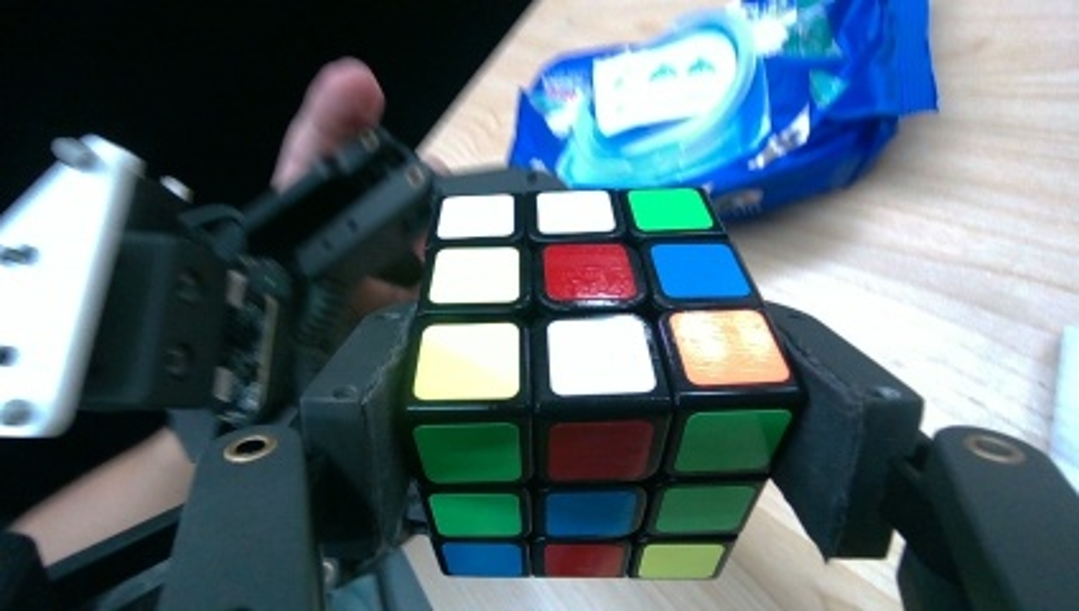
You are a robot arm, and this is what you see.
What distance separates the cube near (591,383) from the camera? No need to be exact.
3 in.

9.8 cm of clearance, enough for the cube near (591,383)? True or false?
True.

